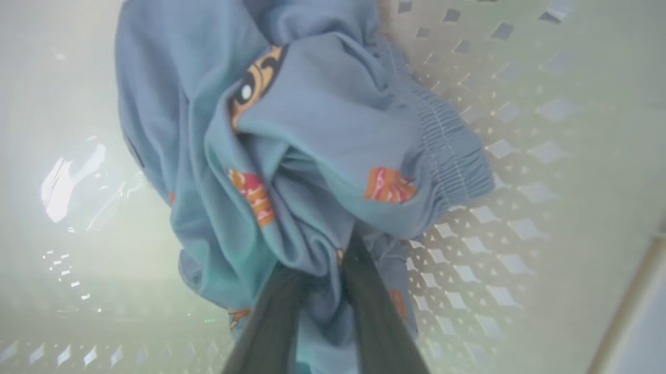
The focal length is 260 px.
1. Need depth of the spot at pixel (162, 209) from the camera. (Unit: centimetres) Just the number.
13.4
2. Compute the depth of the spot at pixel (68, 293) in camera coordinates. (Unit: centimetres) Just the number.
13.0
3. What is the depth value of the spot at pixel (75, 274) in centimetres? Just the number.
13.0
